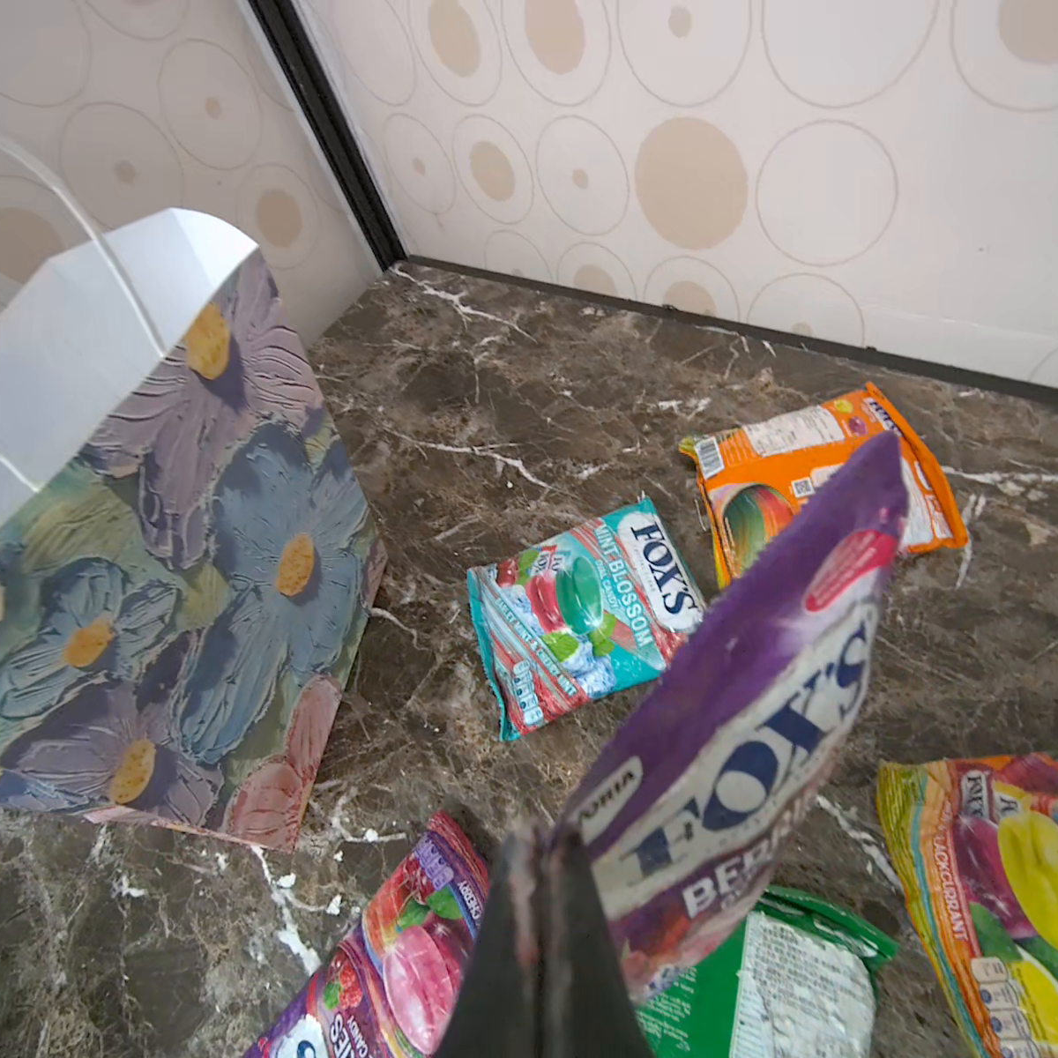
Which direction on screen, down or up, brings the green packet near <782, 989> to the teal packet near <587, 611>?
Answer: up
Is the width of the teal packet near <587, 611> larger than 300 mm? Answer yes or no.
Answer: no
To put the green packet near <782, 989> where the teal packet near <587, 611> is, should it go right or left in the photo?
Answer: left
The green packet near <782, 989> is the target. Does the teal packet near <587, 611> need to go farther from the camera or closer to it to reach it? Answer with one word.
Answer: closer
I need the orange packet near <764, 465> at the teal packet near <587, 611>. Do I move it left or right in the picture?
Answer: left
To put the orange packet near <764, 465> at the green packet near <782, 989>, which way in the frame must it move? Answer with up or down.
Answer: down
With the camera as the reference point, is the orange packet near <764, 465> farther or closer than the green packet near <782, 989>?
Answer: farther
